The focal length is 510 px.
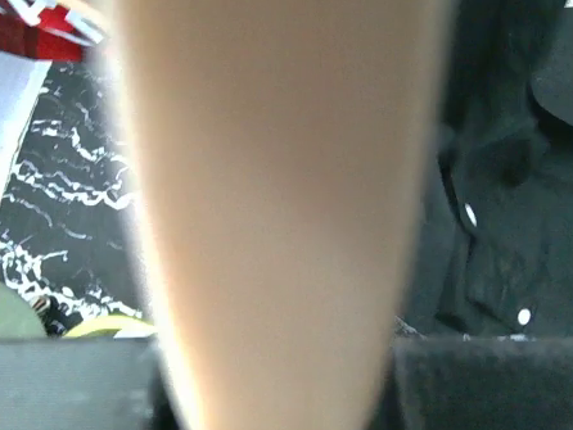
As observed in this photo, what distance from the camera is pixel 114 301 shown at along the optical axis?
100 mm

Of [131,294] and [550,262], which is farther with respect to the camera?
[550,262]

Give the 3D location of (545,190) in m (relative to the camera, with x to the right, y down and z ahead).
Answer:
(0.233, -0.022, 0.444)

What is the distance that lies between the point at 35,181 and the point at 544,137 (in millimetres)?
571

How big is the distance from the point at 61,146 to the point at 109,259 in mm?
155

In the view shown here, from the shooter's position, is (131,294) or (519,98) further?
(519,98)

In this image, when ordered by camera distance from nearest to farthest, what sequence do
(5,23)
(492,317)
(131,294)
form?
(492,317) → (131,294) → (5,23)

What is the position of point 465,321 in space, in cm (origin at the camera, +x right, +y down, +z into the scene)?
(3.6, 2.1, 10.2)

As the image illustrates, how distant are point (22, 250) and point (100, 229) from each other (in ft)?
0.379

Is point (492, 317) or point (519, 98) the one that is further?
point (519, 98)

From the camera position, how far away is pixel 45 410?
0.245 feet

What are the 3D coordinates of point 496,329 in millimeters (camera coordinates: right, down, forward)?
(36, 19, 85)

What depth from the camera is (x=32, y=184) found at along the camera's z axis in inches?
24.63

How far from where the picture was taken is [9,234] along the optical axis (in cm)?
63.3

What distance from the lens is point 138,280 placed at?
11.2cm

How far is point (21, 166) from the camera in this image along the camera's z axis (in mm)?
633

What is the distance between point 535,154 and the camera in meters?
0.440

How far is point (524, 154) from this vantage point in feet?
1.447

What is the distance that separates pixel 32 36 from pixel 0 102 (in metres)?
0.217

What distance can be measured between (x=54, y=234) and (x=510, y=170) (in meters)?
0.511

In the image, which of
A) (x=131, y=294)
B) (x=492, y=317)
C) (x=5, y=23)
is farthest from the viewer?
(x=5, y=23)

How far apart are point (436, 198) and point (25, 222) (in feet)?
1.599

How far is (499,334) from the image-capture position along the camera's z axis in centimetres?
8.5
